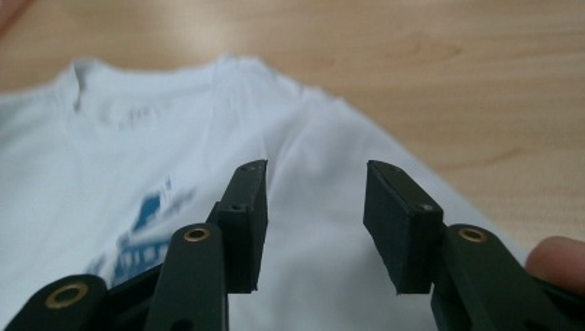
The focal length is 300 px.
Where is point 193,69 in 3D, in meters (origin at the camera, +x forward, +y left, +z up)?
(0.215, 0.070, 0.069)

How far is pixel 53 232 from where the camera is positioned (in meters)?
0.175

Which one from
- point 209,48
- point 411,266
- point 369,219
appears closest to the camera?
point 411,266

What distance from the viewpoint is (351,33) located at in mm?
191

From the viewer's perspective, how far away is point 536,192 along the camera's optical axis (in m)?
0.119

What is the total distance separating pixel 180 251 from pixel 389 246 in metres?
0.053

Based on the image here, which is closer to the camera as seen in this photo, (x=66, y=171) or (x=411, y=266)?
(x=411, y=266)

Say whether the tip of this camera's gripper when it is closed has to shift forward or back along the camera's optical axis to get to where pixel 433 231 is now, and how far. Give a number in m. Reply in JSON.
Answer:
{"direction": "back", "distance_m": 0.042}

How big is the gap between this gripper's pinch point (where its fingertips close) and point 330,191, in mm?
32

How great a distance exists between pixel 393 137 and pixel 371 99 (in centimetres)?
2.7

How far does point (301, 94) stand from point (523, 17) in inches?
4.98

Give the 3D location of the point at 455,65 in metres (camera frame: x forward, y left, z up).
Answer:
(0.158, -0.087, 0.053)

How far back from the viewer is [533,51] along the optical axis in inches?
5.88

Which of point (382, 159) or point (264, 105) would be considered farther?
point (264, 105)

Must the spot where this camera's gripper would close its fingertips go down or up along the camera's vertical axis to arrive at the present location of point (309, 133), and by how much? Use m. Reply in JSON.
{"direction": "up", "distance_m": 0.024}

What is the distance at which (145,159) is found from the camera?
183 mm

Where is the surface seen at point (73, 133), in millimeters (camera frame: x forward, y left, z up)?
(217, 159, 23)

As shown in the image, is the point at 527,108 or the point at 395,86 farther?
the point at 395,86

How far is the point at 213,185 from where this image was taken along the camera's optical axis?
0.523 feet

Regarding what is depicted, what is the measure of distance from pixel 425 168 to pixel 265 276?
0.086m

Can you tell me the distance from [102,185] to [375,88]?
0.171 meters

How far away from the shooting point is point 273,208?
0.480 feet

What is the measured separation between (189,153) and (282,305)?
10.0 centimetres

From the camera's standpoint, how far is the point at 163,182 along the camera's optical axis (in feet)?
0.556

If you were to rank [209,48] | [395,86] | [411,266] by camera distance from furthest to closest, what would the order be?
[209,48] → [395,86] → [411,266]

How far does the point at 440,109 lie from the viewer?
14.8 centimetres

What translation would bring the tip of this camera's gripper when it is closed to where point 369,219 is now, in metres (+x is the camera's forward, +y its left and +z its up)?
(-0.015, -0.016, -0.011)
